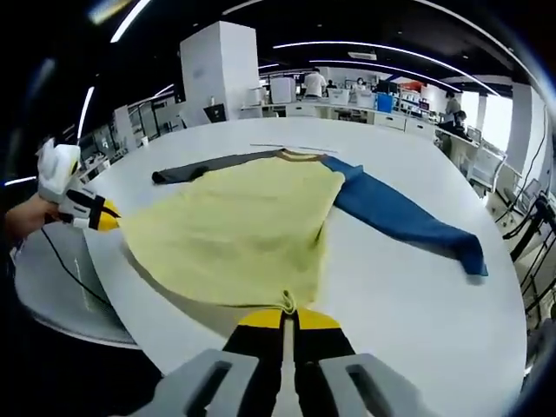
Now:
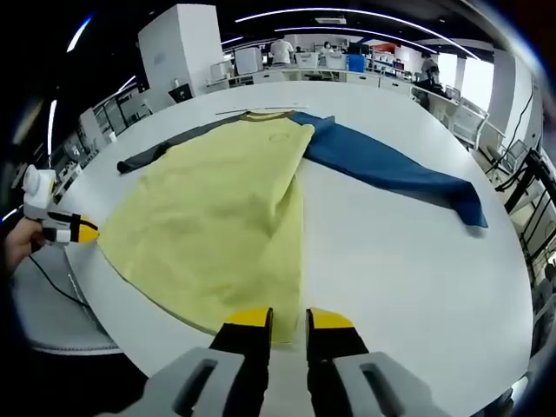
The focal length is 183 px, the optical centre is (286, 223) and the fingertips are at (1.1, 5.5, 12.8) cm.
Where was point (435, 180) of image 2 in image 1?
[445, 234]
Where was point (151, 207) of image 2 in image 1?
[186, 224]
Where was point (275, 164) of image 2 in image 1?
[308, 207]
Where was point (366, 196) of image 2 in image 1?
[383, 246]
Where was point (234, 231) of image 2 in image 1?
[267, 264]
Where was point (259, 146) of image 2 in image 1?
[293, 187]
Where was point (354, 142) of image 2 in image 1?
[378, 192]
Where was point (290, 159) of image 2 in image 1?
[321, 204]
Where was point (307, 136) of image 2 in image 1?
[337, 184]
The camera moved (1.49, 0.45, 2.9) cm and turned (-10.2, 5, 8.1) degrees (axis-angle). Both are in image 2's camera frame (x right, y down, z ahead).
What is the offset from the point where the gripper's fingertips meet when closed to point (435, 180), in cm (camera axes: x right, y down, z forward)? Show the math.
In image 1: (445, 234)
Lens distortion: too large to triangulate
Depth by eye ~ 17.0 cm
Right of the camera ~ 19.0 cm
Down from the camera ~ -5.5 cm
Offset = (right, down, depth) - fingertips = (19.0, -5.5, 17.0) - (1.1, 5.5, 12.8) = (17.9, -11.0, 4.2) cm
If I closed now, would that point be between the fingertips? no
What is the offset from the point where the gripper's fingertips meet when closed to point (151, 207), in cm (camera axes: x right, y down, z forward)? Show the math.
In image 1: (186, 224)
Lens distortion: too large to triangulate
Depth by eye ~ 21.0 cm
Right of the camera ~ -19.3 cm
Down from the camera ~ -2.3 cm
Offset = (right, down, depth) - fingertips = (-19.3, -2.3, 21.0) - (1.1, 5.5, 12.8) = (-20.4, -7.8, 8.2) cm
If I closed now, would that point be between the fingertips? no
